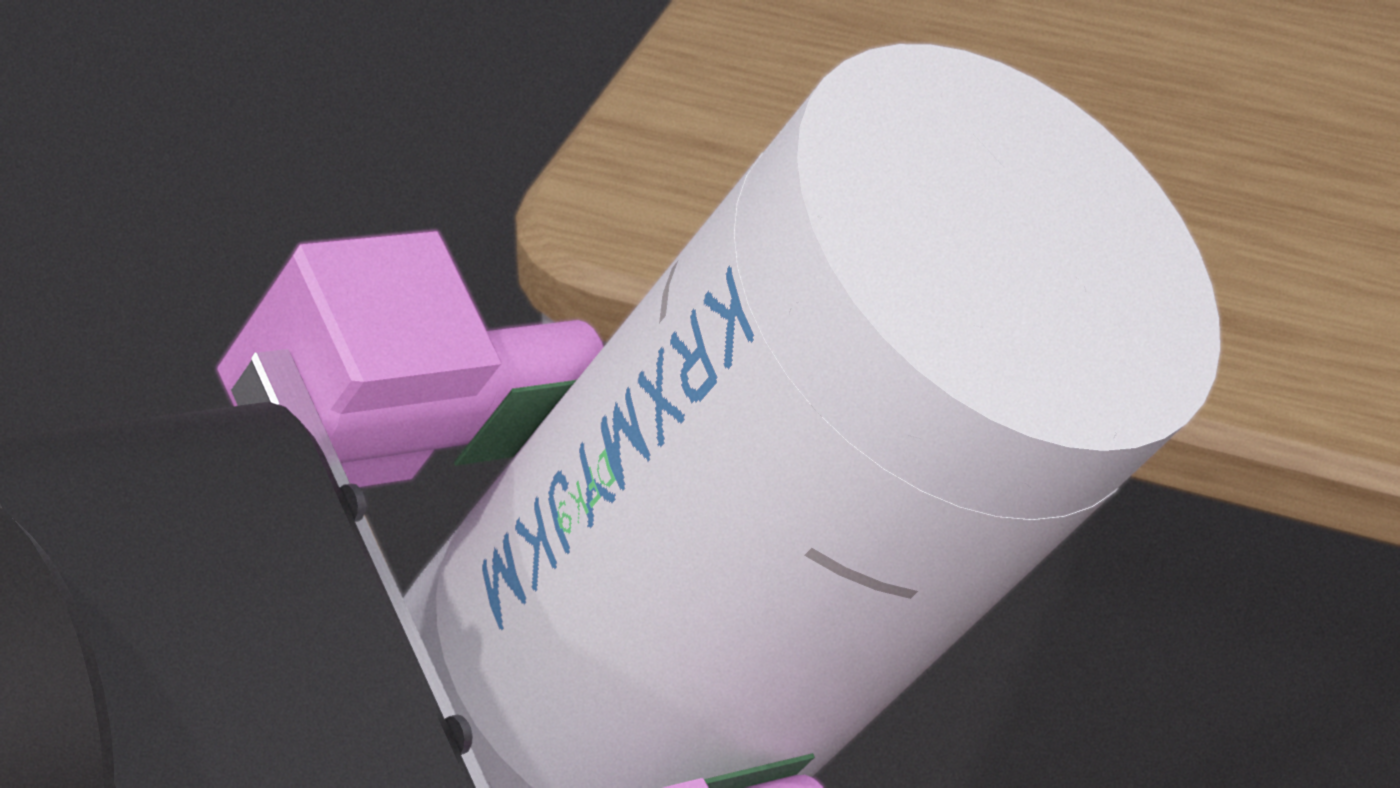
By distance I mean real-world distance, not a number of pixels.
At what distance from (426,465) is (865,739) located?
292mm

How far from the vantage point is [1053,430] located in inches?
14.58

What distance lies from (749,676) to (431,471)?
49.49 inches

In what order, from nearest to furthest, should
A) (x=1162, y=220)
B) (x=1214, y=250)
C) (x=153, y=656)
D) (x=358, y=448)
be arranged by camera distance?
1. (x=153, y=656)
2. (x=1162, y=220)
3. (x=358, y=448)
4. (x=1214, y=250)

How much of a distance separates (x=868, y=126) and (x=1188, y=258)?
0.151ft

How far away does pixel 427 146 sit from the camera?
1.880 metres

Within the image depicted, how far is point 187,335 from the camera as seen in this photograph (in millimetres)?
1740

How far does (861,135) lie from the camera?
0.384 metres

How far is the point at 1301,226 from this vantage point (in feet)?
3.430

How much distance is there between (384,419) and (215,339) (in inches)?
52.30

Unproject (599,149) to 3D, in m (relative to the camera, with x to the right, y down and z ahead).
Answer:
(-0.033, -0.081, 1.075)

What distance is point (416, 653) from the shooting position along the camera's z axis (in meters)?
0.409

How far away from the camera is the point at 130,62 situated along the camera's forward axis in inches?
76.61

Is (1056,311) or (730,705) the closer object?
(1056,311)

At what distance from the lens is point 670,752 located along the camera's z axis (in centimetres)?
42.0

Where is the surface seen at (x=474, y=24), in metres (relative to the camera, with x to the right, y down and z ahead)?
(-0.138, -0.226, 1.982)

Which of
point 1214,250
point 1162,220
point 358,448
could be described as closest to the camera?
point 1162,220

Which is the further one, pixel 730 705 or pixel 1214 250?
pixel 1214 250

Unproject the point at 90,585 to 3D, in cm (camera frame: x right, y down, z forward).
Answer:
(-7.2, 2.2, 38.0)

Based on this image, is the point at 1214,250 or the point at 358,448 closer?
the point at 358,448

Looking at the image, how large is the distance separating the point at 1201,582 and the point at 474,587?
1.198 m

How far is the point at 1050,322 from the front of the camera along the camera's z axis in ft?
1.250

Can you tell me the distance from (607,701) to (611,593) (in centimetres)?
1.7
